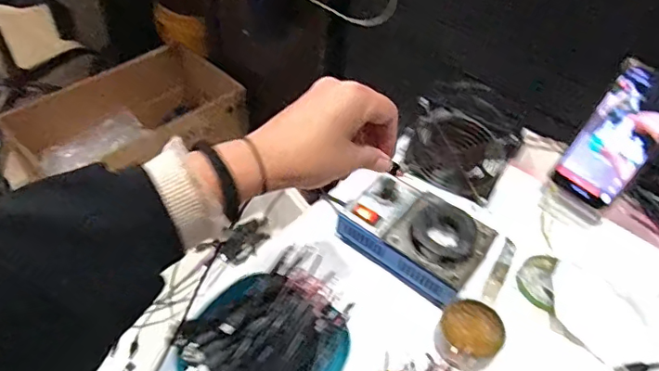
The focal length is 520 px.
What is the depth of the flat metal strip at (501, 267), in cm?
57.3
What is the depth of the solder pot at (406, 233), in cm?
55.9
